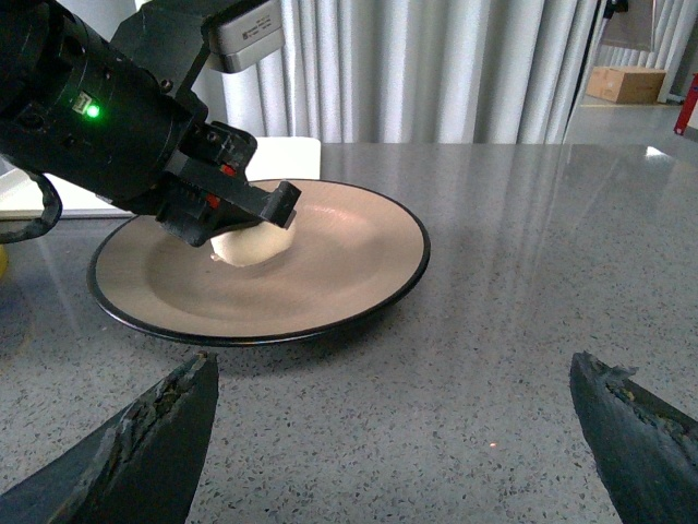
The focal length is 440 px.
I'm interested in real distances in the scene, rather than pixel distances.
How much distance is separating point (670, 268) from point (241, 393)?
366 mm

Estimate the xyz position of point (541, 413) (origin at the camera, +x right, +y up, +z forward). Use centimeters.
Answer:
(10.3, -7.8, 23.1)

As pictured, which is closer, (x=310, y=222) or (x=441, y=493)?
(x=441, y=493)

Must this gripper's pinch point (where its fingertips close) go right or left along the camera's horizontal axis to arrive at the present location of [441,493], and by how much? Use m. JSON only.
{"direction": "right", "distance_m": 0.033}

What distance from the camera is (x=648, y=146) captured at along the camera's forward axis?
2.327 feet

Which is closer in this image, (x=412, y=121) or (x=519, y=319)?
(x=519, y=319)

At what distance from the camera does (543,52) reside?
2.155ft

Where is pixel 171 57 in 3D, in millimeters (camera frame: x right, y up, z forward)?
(-81, 96, 197)

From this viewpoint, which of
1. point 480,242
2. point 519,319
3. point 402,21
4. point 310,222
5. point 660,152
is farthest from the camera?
point 660,152

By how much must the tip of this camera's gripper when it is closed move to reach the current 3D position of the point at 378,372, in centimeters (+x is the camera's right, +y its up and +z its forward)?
(1.0, -4.0, 15.6)

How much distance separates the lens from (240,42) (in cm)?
20.4

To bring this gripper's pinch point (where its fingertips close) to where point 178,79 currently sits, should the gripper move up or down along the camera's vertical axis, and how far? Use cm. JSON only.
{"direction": "up", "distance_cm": 10.8}

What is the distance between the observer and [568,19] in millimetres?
626

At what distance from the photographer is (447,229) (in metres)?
0.43

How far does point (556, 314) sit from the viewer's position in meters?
0.31

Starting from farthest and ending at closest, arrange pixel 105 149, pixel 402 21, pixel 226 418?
1. pixel 402 21
2. pixel 226 418
3. pixel 105 149

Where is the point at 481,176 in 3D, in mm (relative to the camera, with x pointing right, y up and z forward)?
(176, 121, 576)

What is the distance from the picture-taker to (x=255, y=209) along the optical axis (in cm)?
21.4

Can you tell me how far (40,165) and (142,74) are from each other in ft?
0.19

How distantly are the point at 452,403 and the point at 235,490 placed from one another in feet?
0.39

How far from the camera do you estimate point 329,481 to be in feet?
0.64

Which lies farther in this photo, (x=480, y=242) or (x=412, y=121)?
(x=412, y=121)

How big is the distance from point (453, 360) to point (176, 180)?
0.19 m

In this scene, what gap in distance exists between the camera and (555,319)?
0.30 meters

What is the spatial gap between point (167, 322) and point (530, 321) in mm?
234

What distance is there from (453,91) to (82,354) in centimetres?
63.5

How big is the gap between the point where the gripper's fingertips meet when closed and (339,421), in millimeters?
138
